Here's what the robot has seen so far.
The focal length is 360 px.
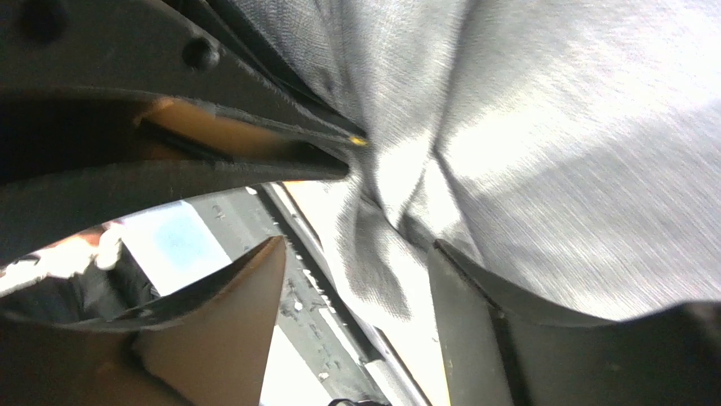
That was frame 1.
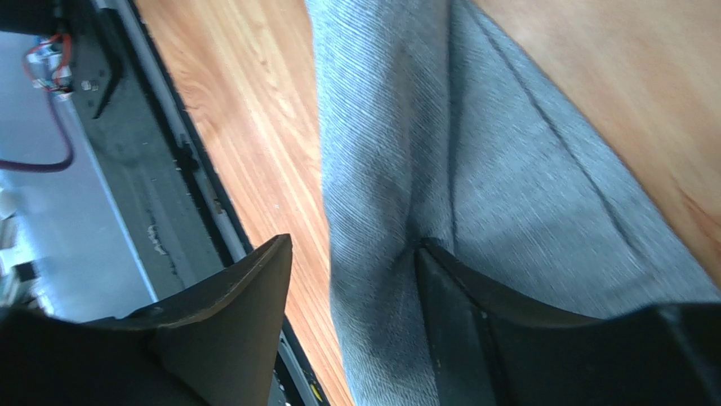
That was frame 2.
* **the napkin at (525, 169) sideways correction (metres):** 0.06 right
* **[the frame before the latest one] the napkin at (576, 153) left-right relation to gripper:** right
